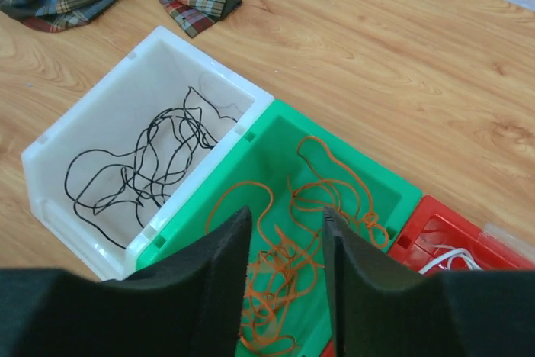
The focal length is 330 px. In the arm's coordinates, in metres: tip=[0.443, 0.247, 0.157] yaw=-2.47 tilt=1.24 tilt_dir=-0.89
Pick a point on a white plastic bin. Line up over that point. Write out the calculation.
White plastic bin: pixel (141, 89)
Going straight down, the gripper lands at: (297, 254)
Error right in the image ~ -0.130 m
Error up in the image ~ 0.127 m
Image right, in the arm's axes = (cos(yaw), sin(yaw)) = (cos(-2.47), sin(-2.47)) = (-0.783, -0.622)
Image up, in the arm's axes = (-sin(yaw), cos(yaw)) = (0.622, -0.783)
Move = error right * image right + error up * image up = -0.130 * (-0.783, -0.622) + 0.127 * (0.622, -0.783) = (0.181, -0.019) m
New position = tip + move = (0.443, 0.247) + (0.181, -0.019) = (0.624, 0.228) m
Distance to move = sqrt(0.181**2 + (-0.019)**2) = 0.182 m
Lined up before moving (within 0.02 m)? 0.182 >= 0.02, so no
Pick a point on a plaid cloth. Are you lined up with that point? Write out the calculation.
Plaid cloth: pixel (51, 11)
Going straight down, the gripper lands at: (297, 254)
Error right in the image ~ -0.270 m
Error up in the image ~ 0.254 m
Image right, in the arm's axes = (cos(yaw), sin(yaw)) = (cos(-2.47), sin(-2.47)) = (-0.783, -0.622)
Image up, in the arm's axes = (-sin(yaw), cos(yaw)) = (0.622, -0.783)
Move = error right * image right + error up * image up = -0.270 * (-0.783, -0.622) + 0.254 * (0.622, -0.783) = (0.369, -0.031) m
New position = tip + move = (0.443, 0.247) + (0.369, -0.031) = (0.812, 0.216) m
Distance to move = sqrt(0.369**2 + (-0.031)**2) = 0.370 m
Lined up (within 0.02 m)? 0.370 >= 0.02, so no
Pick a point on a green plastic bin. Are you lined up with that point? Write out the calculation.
Green plastic bin: pixel (262, 159)
Going straight down, the gripper lands at: (297, 254)
Error right in the image ~ -0.025 m
Error up in the image ~ 0.062 m
Image right, in the arm's axes = (cos(yaw), sin(yaw)) = (cos(-2.47), sin(-2.47)) = (-0.783, -0.622)
Image up, in the arm's axes = (-sin(yaw), cos(yaw)) = (0.622, -0.783)
Move = error right * image right + error up * image up = -0.025 * (-0.783, -0.622) + 0.062 * (0.622, -0.783) = (0.058, -0.033) m
New position = tip + move = (0.443, 0.247) + (0.058, -0.033) = (0.501, 0.214) m
Distance to move = sqrt(0.058**2 + (-0.033)**2) = 0.067 m
Lined up (within 0.02 m)? 0.067 >= 0.02, so no
